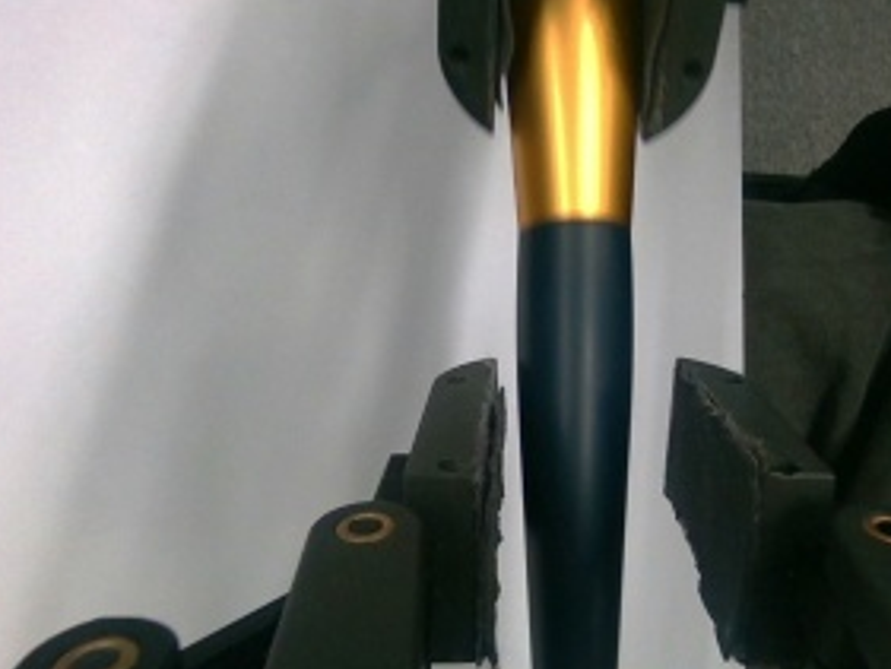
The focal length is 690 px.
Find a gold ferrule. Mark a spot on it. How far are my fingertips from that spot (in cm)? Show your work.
Where the fingertips would meet: at (585, 420), depth ≈ 11.4 cm
Gold ferrule: at (575, 30), depth ≈ 8.6 cm
Forward = object depth - fingertip depth = 8.6 - 11.4 = -2.8 cm
Right of the fingertips ≈ -0.4 cm
Down from the fingertips ≈ -5.0 cm
Straight-line distance = √(forward² + right² + down²) = √((-2.8)² + (-0.4)² + (-5.0)²) = 5.7 cm
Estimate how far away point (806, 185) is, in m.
0.412
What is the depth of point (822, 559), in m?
0.073
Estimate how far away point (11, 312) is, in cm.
19.2
